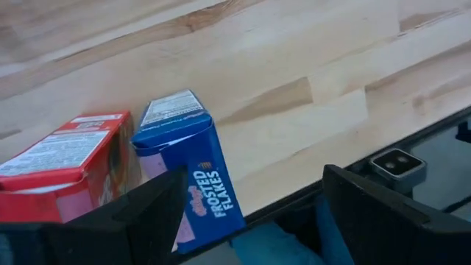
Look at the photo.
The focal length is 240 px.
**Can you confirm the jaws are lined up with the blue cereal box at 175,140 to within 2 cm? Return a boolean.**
False

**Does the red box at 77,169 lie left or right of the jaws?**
Left

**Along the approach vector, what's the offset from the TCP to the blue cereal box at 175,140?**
About 10 mm

